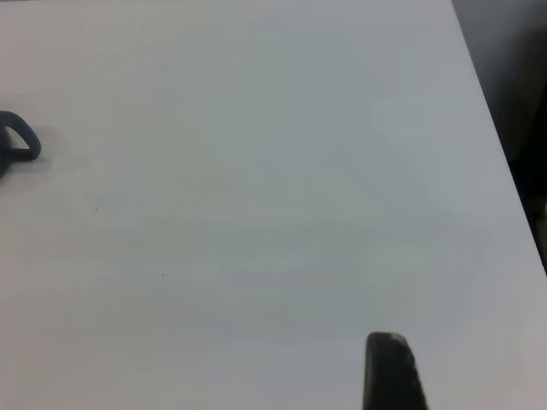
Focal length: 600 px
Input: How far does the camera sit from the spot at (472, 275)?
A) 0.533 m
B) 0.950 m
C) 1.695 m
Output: A) 0.533 m
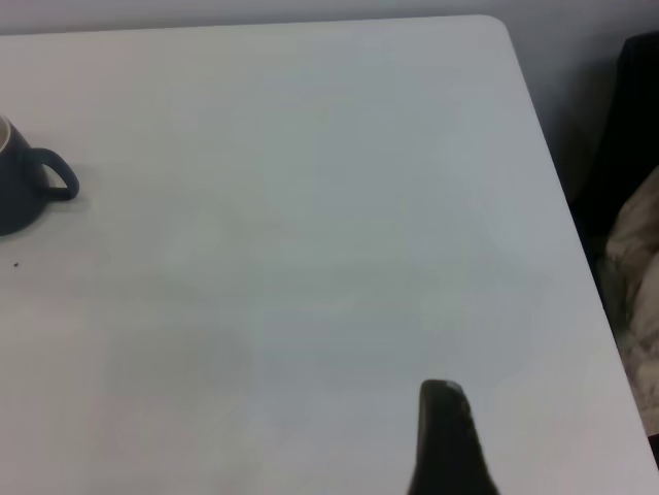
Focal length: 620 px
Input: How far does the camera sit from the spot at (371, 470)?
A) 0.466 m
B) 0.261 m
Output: A) 0.466 m
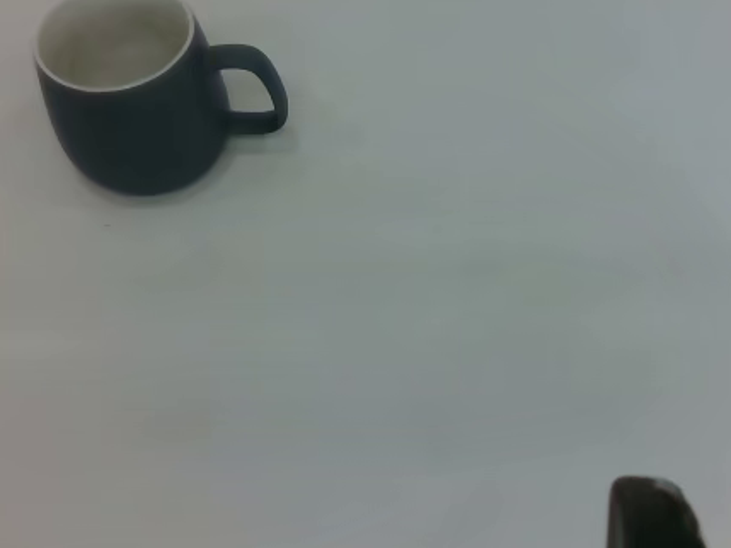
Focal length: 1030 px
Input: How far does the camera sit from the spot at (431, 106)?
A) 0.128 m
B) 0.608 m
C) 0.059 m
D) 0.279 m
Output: B) 0.608 m
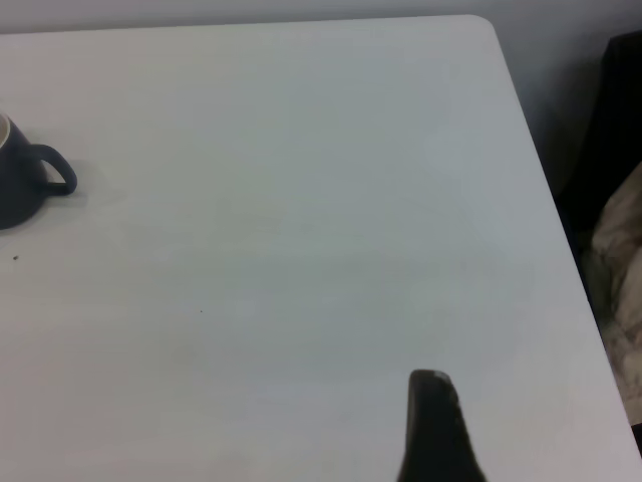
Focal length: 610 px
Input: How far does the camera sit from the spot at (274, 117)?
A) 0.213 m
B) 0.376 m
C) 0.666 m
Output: C) 0.666 m
